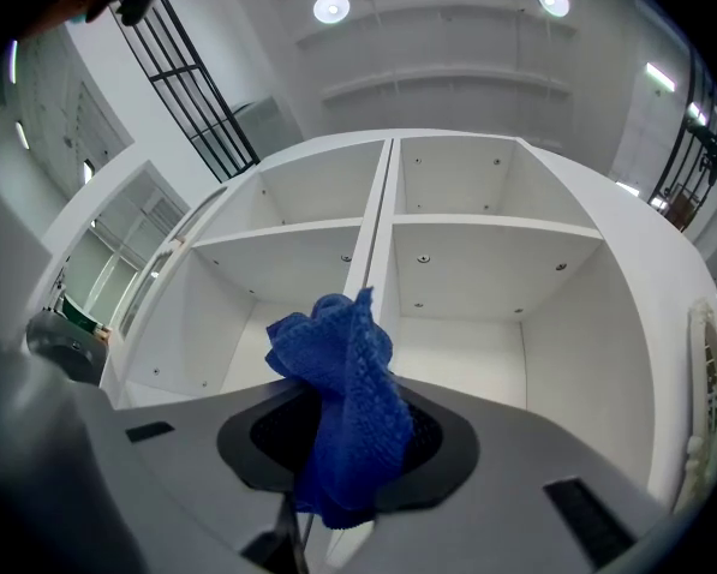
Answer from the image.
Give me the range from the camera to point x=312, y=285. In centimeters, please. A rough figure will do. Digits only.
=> 34
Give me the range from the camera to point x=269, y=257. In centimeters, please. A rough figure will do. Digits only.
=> 29
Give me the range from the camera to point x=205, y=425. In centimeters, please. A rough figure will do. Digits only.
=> 4
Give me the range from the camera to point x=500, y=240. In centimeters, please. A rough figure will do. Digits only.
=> 16
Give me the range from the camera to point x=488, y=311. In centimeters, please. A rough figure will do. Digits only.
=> 29
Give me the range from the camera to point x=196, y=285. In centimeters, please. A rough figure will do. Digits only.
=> 32
